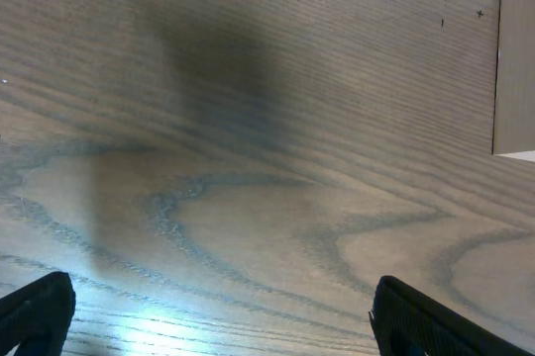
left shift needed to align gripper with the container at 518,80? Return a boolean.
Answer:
False
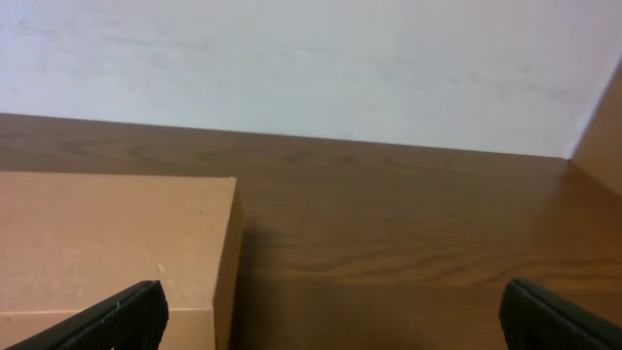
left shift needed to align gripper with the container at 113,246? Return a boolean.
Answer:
True
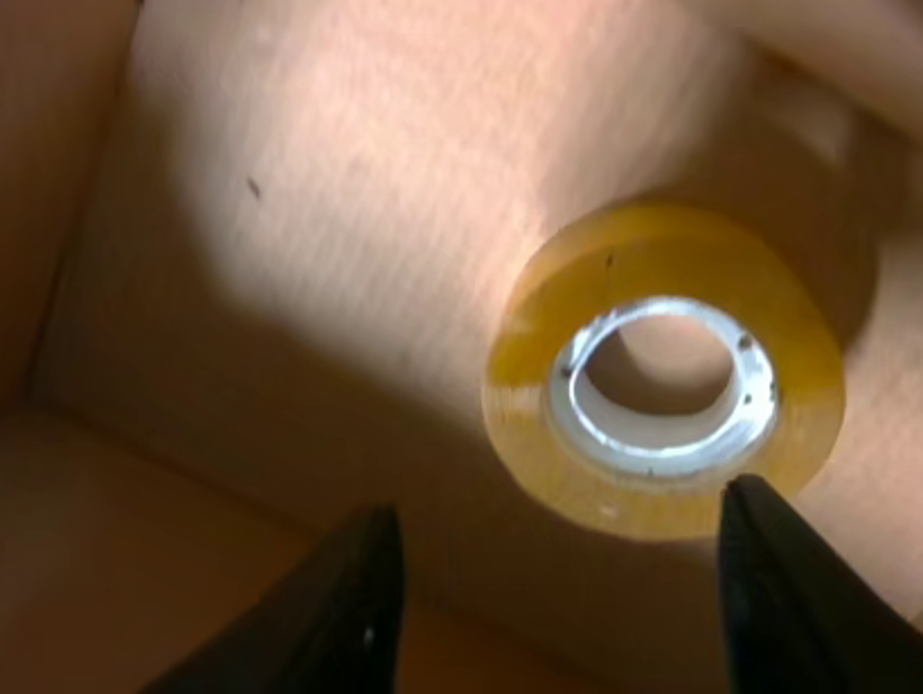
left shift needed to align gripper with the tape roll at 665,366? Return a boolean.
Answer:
False
